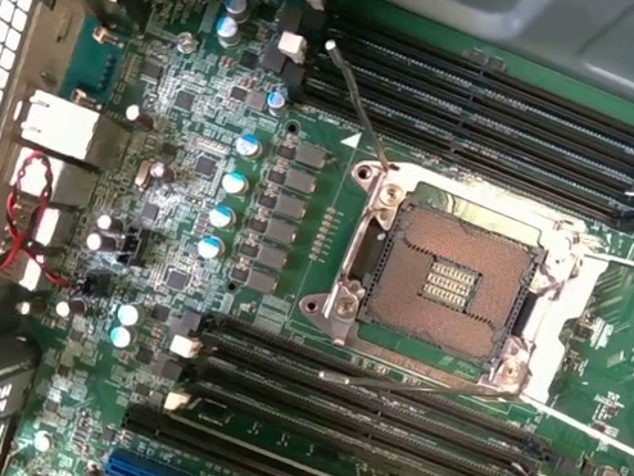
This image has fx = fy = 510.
Would you say the empty CPU socket is wider than 14 cm?
=> no
